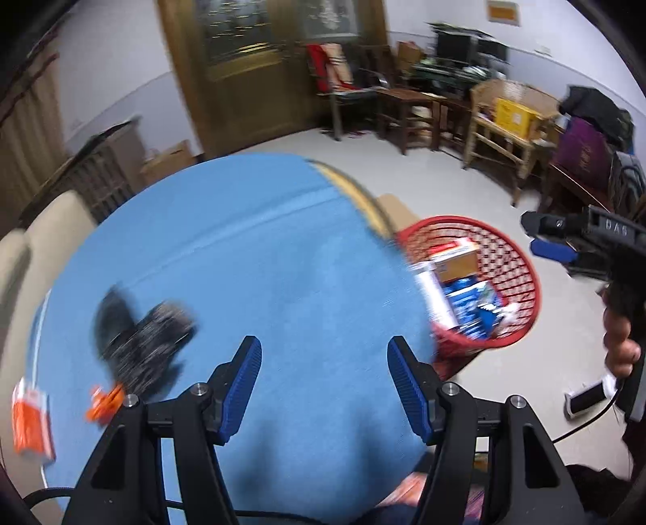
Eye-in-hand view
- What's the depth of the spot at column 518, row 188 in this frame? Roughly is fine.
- Approximately 1.15 meters.
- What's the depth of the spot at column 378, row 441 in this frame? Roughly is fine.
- Approximately 0.16 meters.
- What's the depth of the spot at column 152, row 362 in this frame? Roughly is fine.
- Approximately 0.19 meters.
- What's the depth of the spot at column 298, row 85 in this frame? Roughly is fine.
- Approximately 1.98 meters.
